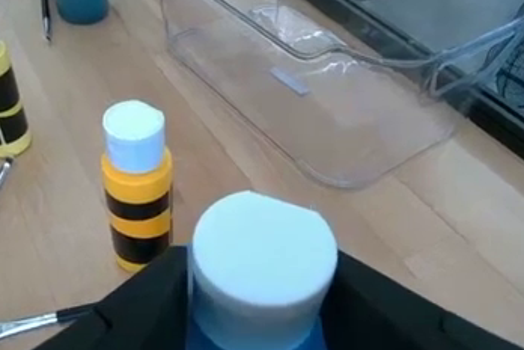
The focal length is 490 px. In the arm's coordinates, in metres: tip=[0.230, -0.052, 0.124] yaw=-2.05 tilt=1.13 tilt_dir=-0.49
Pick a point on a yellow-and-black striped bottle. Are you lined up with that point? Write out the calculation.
Yellow-and-black striped bottle: pixel (134, 189)
Spot straight below the gripper: (259, 267)
Error right in the picture ≈ -0.044 m
Error up in the picture ≈ 0.091 m
Picture right, in the arm's axes = (cos(yaw), sin(yaw)) = (cos(-2.05), sin(-2.05)) = (-0.461, -0.887)
Picture up, in the arm's axes = (-sin(yaw), cos(yaw)) = (0.887, -0.461)
Move = error right · picture right + error up · picture up = -0.044 · (-0.461, -0.887) + 0.091 · (0.887, -0.461) = (0.101, -0.003) m
New position = tip + move = (0.230, -0.052) + (0.101, -0.003) = (0.331, -0.055) m
Length of the move = √(0.101² + (-0.003)²) = 0.101 m
Lined up (within 0.02 m)? 0.101 ≥ 0.02, so no
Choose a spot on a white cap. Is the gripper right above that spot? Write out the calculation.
White cap: pixel (258, 272)
Spot straight below the gripper: (259, 267)
Error right in the picture ≈ -0.002 m
Error up in the picture ≈ -0.013 m
Picture right, in the arm's axes = (cos(yaw), sin(yaw)) = (cos(-2.05), sin(-2.05)) = (-0.461, -0.887)
Picture up, in the arm's axes = (-sin(yaw), cos(yaw)) = (0.887, -0.461)
Move = error right · picture right + error up · picture up = -0.002 · (-0.461, -0.887) + (-0.013) · (0.887, -0.461) = (-0.011, 0.008) m
New position = tip + move = (0.230, -0.052) + (-0.011, 0.008) = (0.219, -0.044) m
Length of the move = √((-0.011)² + 0.008²) = 0.014 m
Lined up (within 0.02 m)? 0.014 < 0.02, so yes
